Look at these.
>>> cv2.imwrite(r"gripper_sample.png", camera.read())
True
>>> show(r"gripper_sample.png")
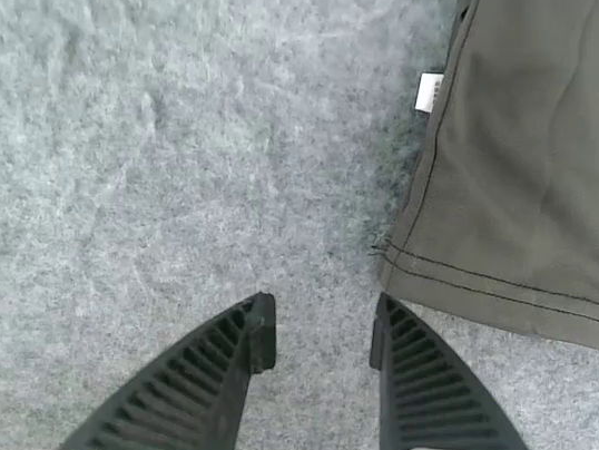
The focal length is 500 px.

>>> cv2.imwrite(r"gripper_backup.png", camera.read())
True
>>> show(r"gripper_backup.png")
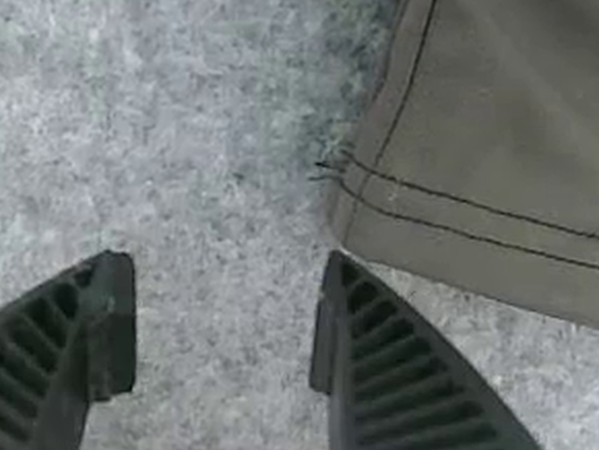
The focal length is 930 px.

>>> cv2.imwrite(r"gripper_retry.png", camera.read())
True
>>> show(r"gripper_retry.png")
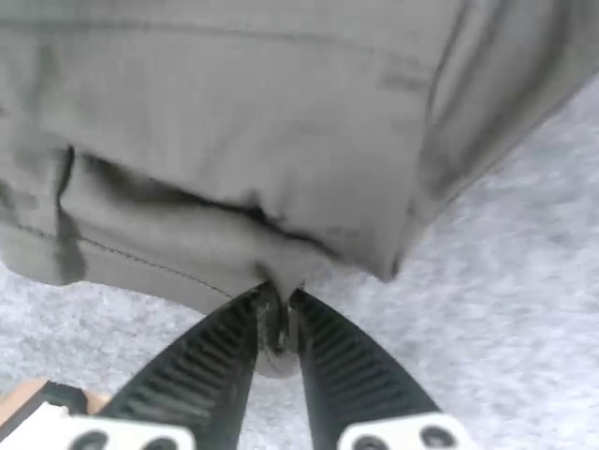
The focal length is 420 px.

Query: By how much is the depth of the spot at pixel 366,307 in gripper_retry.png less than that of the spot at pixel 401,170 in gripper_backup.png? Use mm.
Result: 36 mm
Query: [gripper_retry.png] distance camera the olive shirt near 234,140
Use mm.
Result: About 118 mm
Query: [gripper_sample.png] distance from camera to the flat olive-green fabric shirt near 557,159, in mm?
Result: About 194 mm
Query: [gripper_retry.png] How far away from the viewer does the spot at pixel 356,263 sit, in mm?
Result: About 137 mm
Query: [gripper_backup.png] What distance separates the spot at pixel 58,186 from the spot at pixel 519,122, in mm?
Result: About 99 mm
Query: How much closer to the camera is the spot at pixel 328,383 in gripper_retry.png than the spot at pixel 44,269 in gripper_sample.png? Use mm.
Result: 112 mm
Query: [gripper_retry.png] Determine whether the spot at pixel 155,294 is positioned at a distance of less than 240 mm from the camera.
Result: Yes
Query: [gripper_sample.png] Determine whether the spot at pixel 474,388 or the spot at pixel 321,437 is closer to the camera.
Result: The spot at pixel 474,388
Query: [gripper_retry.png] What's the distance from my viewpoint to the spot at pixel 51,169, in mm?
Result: About 124 mm
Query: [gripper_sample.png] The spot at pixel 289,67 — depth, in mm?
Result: About 198 mm
